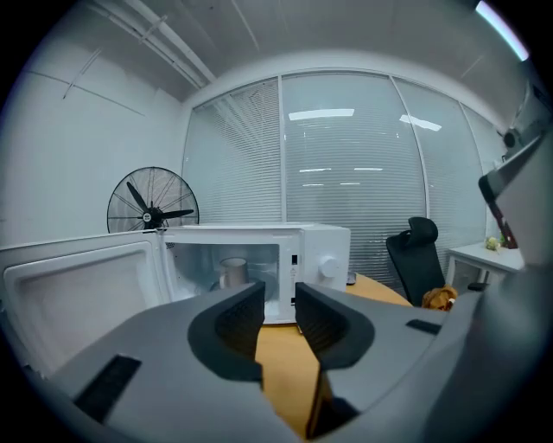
Prompt: What's the camera's distance to the point at x=332, y=131?
(A) 81 centimetres (B) 173 centimetres
Response: (A)

Prompt: How far is the point at x=334, y=279 from me, looking through this camera?
(A) 24 centimetres (B) 39 centimetres
Response: (A)

Prompt: Checking: how far is the point at x=361, y=137 from my camera right now?
(A) 27 centimetres (B) 45 centimetres (C) 76 centimetres (D) 127 centimetres
Response: (C)

Prompt: Distance from camera to the point at x=313, y=111: does it exceed 30 centimetres?
(A) No (B) Yes
Response: (B)

Prompt: From this vantage point, how far off is the point at x=239, y=279?
(A) 33 centimetres (B) 17 centimetres
Response: (A)

Prompt: Work out how far the point at x=253, y=158 is from the camera's viewpoint.
(A) 20 centimetres (B) 210 centimetres (C) 96 centimetres (D) 44 centimetres
Response: (C)

Prompt: What is the depth value of the point at x=207, y=133?
(A) 161 centimetres (B) 366 centimetres (C) 106 centimetres (D) 242 centimetres
Response: (C)

